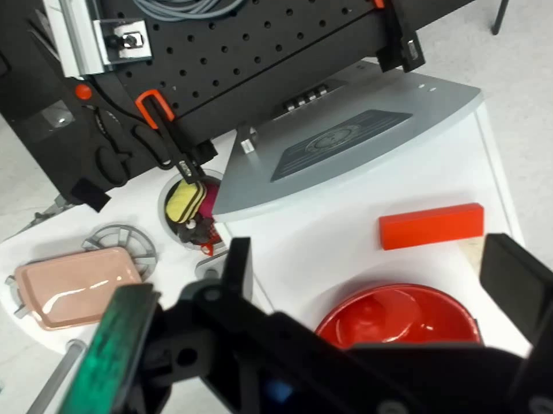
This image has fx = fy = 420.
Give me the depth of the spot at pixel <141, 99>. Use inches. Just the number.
17.9
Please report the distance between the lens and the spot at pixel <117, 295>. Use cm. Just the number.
11.4
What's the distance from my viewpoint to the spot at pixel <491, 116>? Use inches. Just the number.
46.7
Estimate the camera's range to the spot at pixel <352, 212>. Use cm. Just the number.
39.1
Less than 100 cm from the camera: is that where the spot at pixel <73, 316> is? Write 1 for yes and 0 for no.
1
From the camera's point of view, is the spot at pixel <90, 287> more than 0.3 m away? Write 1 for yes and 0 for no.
1
